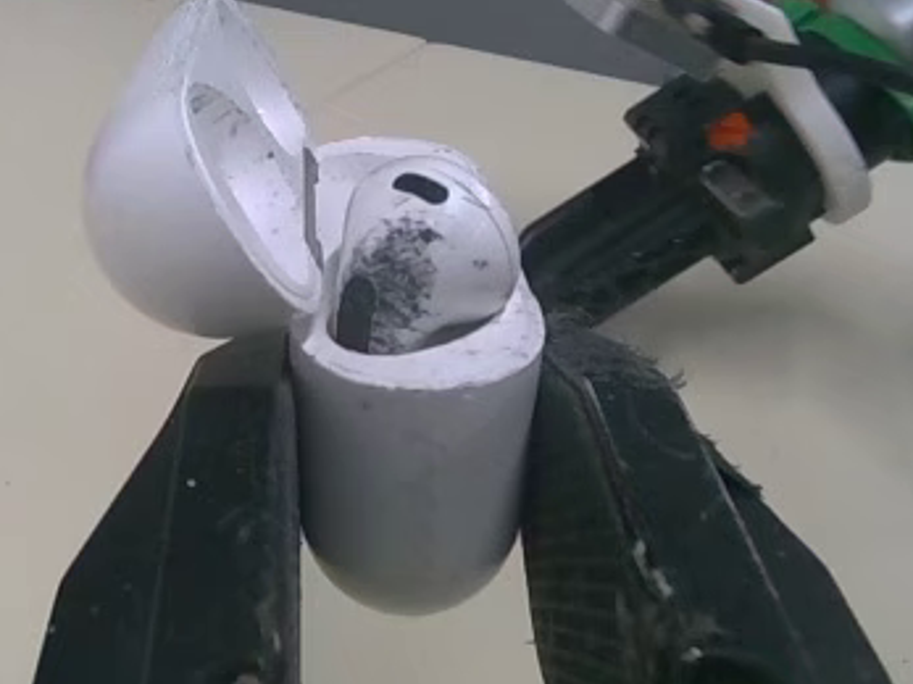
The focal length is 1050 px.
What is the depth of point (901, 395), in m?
0.320
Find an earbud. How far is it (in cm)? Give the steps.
Location: (430, 251)
Edge pixels: (338, 256), (517, 256)
Apparent span = 517 - 338 = 179 px
True span ≈ 1.4 cm
Distance from the camera = focal length * true span / apparent span = 1050 * 1.4 / 179 = 8.2 cm
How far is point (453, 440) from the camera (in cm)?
7.7
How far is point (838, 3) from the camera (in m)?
0.291
